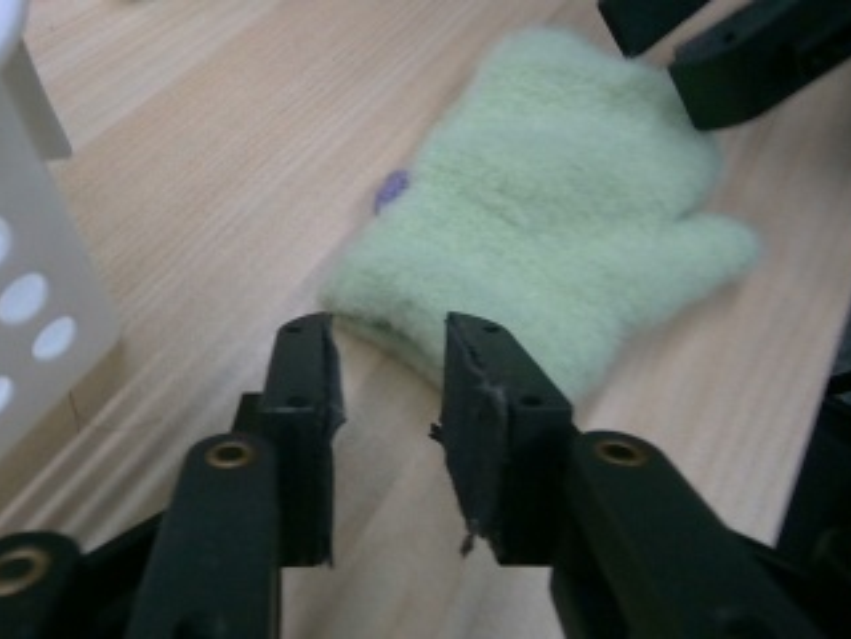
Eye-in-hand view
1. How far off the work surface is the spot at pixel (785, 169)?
Approximately 0.0 centimetres
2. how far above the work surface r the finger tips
Approximately 1.8 centimetres
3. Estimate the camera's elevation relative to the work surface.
Approximately 12.1 centimetres
